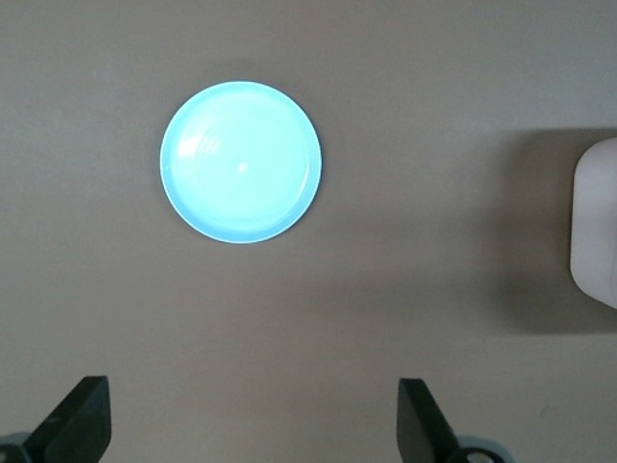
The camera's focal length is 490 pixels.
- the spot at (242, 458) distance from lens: 62.2 centimetres
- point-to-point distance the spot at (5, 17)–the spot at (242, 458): 60.3 centimetres
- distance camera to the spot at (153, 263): 58.3 centimetres
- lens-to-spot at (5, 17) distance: 53.5 centimetres
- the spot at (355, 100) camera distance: 58.2 centimetres
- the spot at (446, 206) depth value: 60.7 centimetres
